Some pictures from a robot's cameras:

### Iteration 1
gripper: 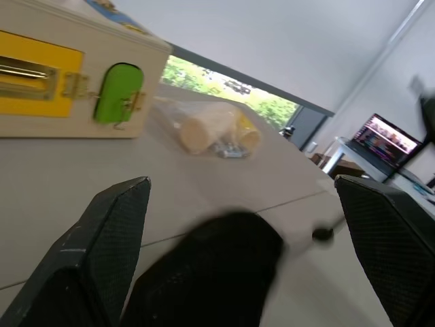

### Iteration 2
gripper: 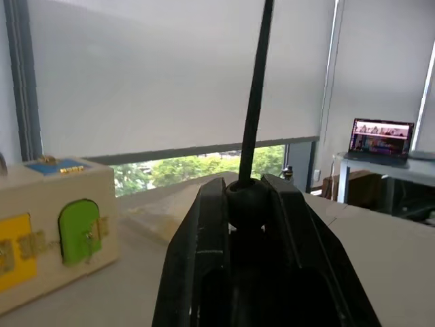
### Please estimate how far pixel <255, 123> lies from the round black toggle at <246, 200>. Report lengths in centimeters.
About 2.9 cm apart.

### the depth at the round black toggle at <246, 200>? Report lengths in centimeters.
Its depth is about 8.4 cm.

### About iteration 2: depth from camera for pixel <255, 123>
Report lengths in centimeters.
Pixel <255, 123> sits about 9.6 cm away.

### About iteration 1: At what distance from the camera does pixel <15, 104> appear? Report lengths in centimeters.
Around 23.1 cm.

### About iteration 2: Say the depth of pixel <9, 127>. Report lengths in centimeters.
Close to 55.2 cm.

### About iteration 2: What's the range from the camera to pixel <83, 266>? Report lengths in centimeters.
It's about 31.7 cm away.

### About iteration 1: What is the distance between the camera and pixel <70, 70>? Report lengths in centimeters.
Somewhere near 24.3 cm.

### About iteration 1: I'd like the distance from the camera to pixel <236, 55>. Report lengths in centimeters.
Somewhere near 85.4 cm.

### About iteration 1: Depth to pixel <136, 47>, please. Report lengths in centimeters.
About 27.4 cm.

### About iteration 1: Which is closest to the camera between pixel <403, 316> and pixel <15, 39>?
pixel <403, 316>

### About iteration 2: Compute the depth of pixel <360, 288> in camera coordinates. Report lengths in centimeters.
It's about 5.9 cm away.

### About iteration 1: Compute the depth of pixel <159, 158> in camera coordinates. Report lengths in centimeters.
Roughly 36.4 cm.

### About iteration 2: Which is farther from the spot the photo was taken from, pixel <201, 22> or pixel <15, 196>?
Pixel <201, 22> is farther.

